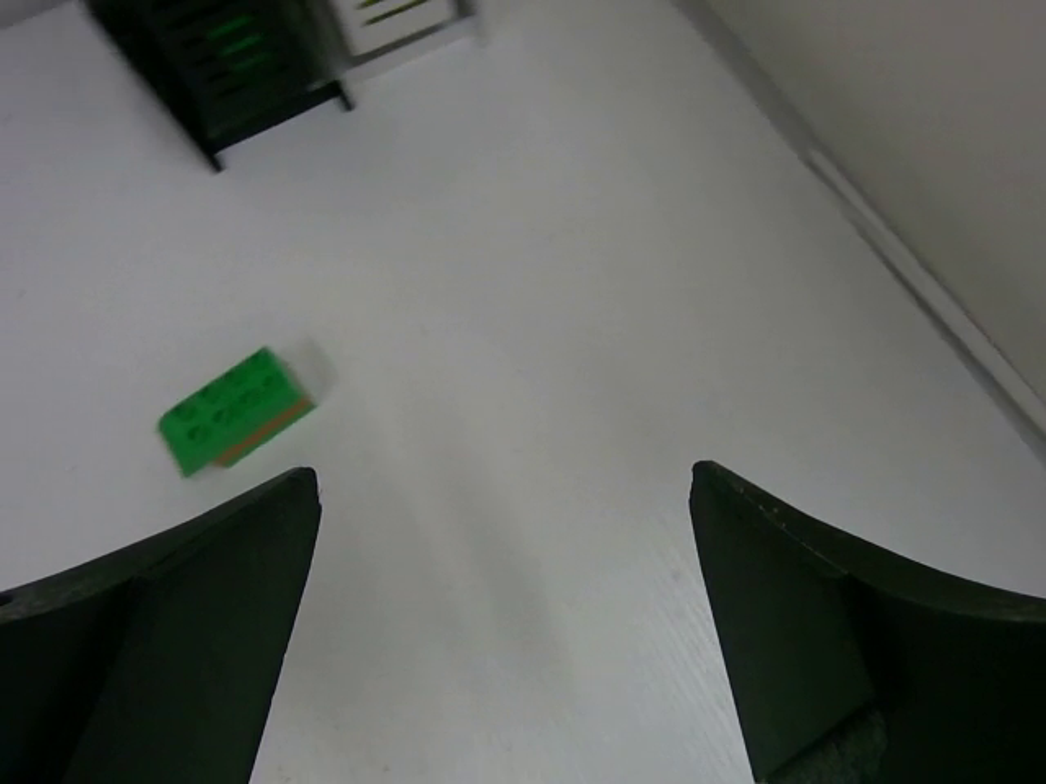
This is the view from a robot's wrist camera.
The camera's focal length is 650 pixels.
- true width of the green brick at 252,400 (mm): 45
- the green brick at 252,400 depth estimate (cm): 35
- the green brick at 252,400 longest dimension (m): 0.07
